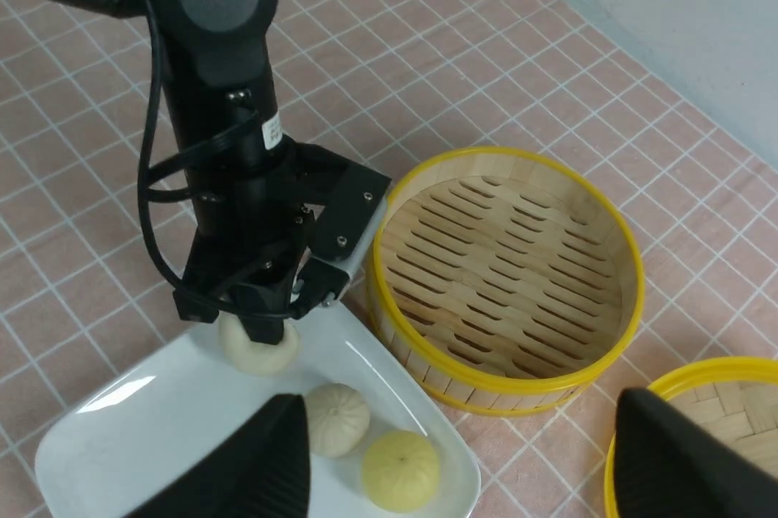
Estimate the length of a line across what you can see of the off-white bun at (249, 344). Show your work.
Physical size ≈ 5.7 cm
Edge pixels: (220, 341), (297, 351)
Apparent size = √((297 − 220)² + (351 − 341)²) = 78 px
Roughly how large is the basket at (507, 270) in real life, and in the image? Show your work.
Physical size ≈ 22.5 cm
Edge pixels: (406, 177), (594, 377)
Apparent size = √((594 − 406)² + (377 − 177)²) = 274 px
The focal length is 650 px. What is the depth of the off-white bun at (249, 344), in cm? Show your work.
Depth = focal length × physical size ÷ apparent size = 650 × 5.7 ÷ 78 = 47.5 cm
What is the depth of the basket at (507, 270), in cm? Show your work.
Depth = focal length × physical size ÷ apparent size = 650 × 22.5 ÷ 274 = 53.4 cm
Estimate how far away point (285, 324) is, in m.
0.49
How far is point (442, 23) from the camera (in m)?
0.76
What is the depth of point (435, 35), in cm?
74.7
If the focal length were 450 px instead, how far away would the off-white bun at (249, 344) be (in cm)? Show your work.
Depth = focal length × physical size ÷ apparent size = 450 × 5.7 ÷ 78 = 32.9 cm
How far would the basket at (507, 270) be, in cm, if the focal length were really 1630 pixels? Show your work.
Depth = focal length × physical size ÷ apparent size = 1630 × 22.5 ÷ 274 = 133.9 cm
